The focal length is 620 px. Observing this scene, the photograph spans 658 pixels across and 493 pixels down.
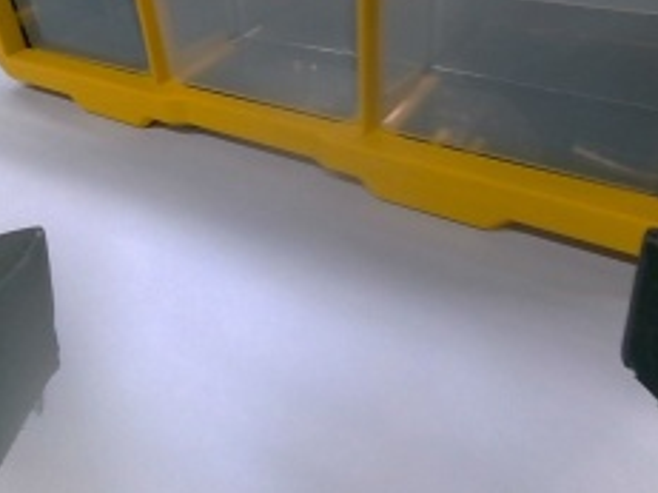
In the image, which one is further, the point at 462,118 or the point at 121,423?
the point at 462,118

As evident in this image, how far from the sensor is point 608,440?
0.18 meters

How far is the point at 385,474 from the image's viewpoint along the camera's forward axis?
6.88 inches

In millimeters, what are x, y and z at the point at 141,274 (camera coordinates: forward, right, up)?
(239, -74, -11)

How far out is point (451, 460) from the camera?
0.583 ft

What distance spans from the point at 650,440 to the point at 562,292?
58mm

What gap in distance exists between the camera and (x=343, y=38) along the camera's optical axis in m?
0.25

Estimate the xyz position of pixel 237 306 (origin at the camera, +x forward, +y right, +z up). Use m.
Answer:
(0.225, -0.033, -0.021)

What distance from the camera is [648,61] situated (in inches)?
7.67

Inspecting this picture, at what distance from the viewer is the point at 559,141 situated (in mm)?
229

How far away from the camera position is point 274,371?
202 millimetres

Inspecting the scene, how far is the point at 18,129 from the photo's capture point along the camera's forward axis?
33.6 centimetres

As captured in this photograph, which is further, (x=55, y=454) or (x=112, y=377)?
(x=112, y=377)

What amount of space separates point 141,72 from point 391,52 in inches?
5.91

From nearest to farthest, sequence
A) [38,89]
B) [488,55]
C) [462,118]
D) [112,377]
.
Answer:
[112,377], [488,55], [462,118], [38,89]

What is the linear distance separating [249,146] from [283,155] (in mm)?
20

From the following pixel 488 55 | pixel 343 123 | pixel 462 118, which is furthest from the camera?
pixel 343 123

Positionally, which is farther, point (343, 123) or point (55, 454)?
point (343, 123)

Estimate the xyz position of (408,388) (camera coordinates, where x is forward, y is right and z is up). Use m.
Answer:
(0.196, 0.024, -0.044)

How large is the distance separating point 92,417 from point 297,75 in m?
0.16

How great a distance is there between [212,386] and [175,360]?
18 mm

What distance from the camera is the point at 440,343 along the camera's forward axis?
0.685ft

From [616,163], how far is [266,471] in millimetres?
156
